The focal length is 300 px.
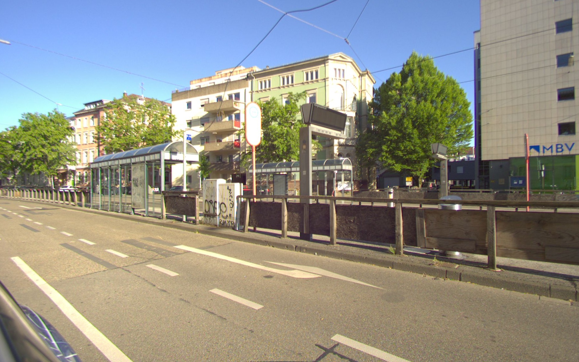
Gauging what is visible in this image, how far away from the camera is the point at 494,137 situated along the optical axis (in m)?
33.0

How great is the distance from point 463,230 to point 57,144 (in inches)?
2562

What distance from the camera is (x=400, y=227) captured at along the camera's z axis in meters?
5.48

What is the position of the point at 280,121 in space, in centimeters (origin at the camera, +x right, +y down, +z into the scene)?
(-45, -608, 3198)

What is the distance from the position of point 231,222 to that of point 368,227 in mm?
4317

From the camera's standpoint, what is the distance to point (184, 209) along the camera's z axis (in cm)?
1041

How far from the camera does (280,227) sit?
7544mm

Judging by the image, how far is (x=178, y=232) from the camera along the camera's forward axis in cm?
927

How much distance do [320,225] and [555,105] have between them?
3563 cm

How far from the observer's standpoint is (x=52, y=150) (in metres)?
54.7

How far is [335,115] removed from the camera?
25.8 feet

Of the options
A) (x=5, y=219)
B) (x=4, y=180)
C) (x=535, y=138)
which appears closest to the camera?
(x=5, y=219)

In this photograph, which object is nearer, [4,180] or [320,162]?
[320,162]

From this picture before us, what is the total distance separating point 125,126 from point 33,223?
36.2 metres

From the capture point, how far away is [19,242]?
317 inches

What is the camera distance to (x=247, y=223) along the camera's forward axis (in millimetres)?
8293

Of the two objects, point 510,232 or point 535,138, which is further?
point 535,138

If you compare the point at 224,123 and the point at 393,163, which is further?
the point at 224,123

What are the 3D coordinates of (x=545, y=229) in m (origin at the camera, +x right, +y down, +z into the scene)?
(3.66, 0.67, 4.23)

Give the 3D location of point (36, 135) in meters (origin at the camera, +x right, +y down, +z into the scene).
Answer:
(-42.19, -7.39, 51.10)

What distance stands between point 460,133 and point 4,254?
39.6 m

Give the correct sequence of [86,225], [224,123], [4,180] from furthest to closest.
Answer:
[4,180] > [224,123] > [86,225]

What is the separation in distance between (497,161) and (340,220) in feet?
114
